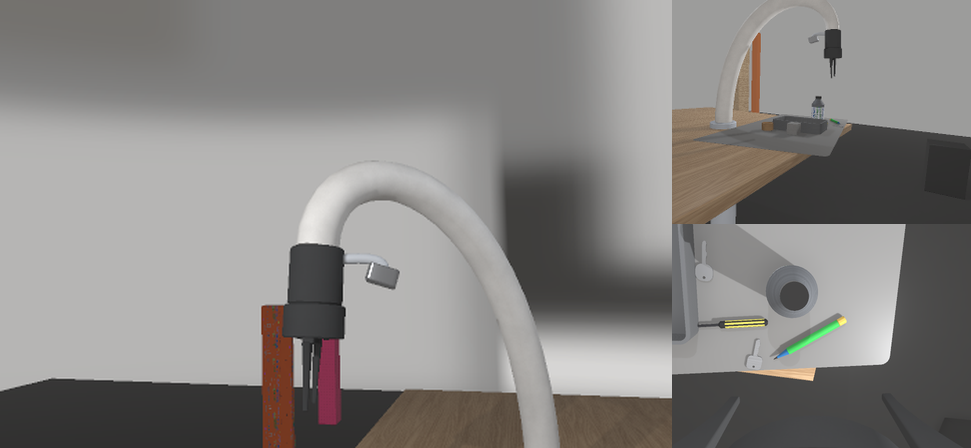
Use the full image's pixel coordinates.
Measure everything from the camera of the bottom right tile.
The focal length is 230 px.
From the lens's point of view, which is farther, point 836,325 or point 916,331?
point 916,331

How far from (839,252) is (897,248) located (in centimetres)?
9.3

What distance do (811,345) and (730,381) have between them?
0.857 m

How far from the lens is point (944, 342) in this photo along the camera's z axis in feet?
4.126

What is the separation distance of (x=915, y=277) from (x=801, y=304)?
1.028 m

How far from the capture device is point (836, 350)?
405 millimetres

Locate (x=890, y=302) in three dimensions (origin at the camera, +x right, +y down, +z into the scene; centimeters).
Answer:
(11.5, -5.6, 39.7)

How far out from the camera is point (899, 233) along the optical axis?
36.8 centimetres

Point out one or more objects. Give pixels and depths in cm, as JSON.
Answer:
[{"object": "key", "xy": [755, 358], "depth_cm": 38.0}, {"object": "screwdriver", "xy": [738, 323], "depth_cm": 35.1}, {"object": "marker", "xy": [812, 336], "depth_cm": 37.8}, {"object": "bottle", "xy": [791, 291], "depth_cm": 23.9}]

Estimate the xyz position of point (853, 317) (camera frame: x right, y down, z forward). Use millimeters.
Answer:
(54, -32, 393)

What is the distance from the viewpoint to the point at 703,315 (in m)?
0.350

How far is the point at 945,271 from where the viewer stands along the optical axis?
45.13 inches

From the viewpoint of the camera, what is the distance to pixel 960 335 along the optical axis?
126.3cm

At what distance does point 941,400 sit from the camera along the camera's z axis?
1367 millimetres

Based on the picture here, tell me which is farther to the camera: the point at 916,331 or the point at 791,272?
the point at 916,331

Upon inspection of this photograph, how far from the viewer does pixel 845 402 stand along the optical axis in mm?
1258

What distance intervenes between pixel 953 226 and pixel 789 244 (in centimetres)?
105.2

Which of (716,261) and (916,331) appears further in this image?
(916,331)
